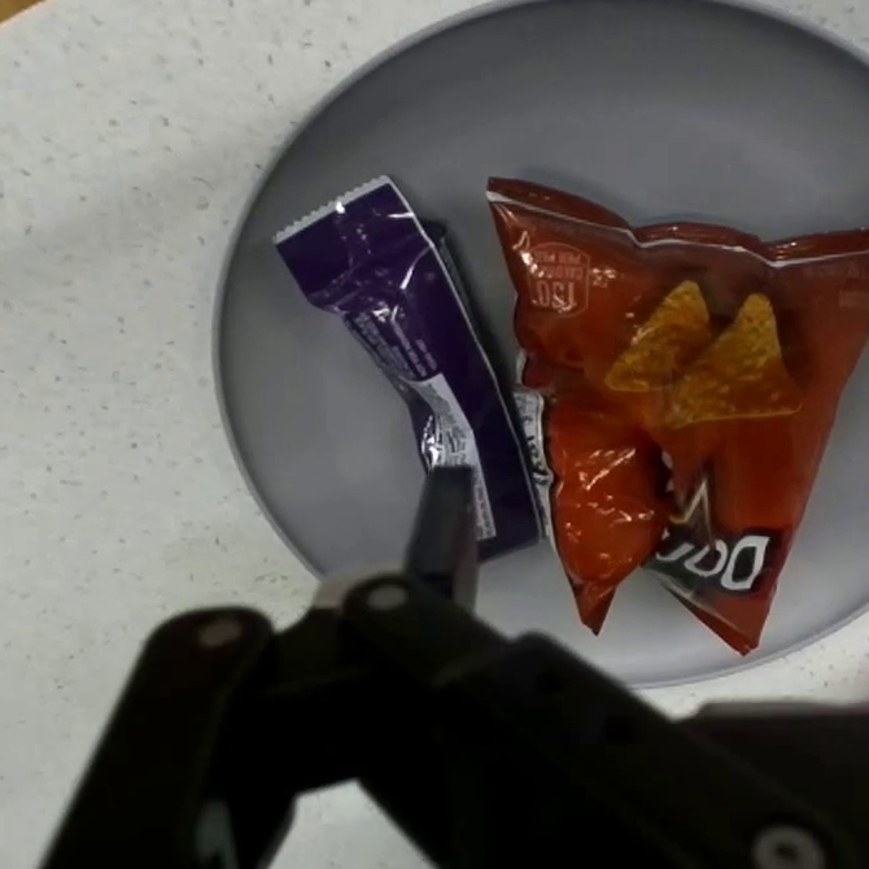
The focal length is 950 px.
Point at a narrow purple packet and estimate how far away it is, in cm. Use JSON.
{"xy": [402, 298], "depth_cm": 28.5}
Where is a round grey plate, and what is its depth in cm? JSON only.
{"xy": [672, 91], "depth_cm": 27.7}
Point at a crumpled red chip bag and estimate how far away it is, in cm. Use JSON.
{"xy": [751, 442], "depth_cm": 28.1}
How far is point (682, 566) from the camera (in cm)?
29.0
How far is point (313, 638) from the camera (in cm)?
11.4
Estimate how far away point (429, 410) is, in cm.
31.3
